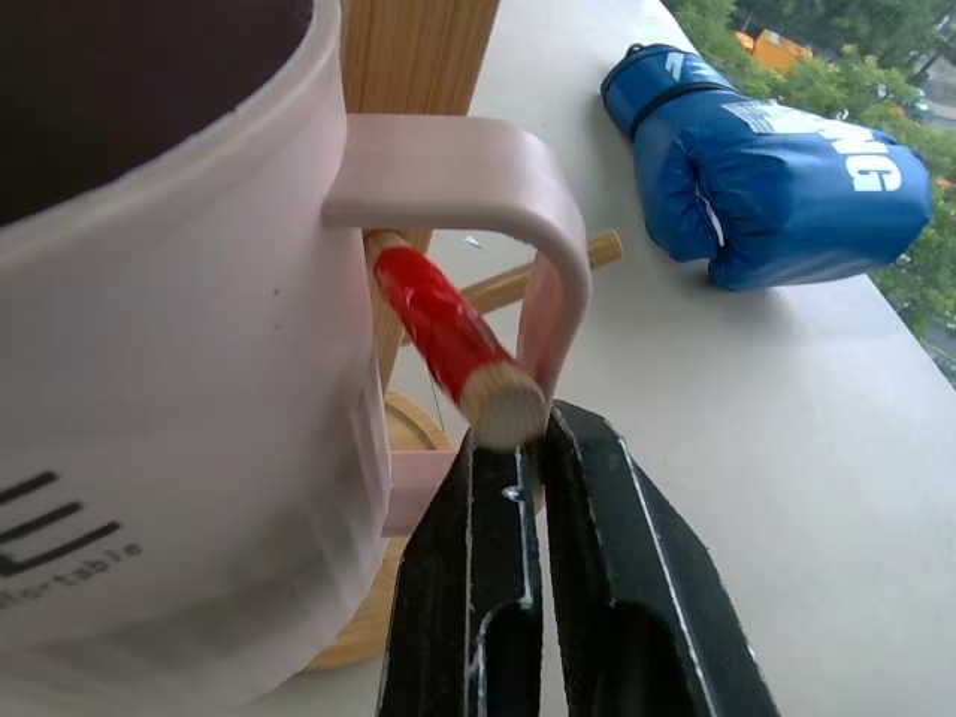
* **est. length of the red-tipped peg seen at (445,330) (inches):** 1.3
